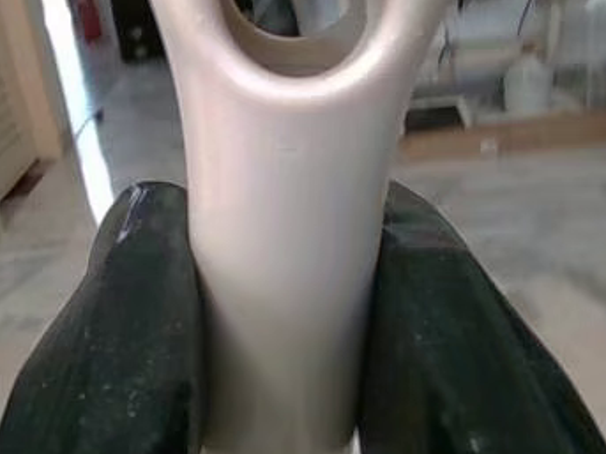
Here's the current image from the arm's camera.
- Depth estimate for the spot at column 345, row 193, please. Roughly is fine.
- 69mm
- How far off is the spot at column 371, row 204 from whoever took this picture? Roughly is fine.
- 72mm
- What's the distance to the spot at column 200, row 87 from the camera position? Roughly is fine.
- 65mm
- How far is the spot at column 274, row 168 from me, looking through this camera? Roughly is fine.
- 66mm
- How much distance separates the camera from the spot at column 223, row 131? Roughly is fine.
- 65mm
